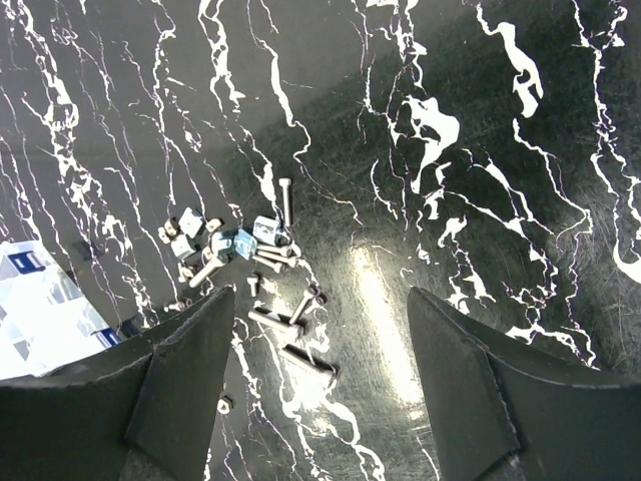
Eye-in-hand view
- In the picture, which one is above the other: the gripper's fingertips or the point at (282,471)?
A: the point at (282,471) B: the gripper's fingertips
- B
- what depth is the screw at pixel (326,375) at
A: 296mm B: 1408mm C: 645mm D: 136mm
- A
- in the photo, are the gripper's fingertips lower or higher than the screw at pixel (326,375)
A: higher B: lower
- A
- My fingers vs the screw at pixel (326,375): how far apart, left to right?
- right: 3mm
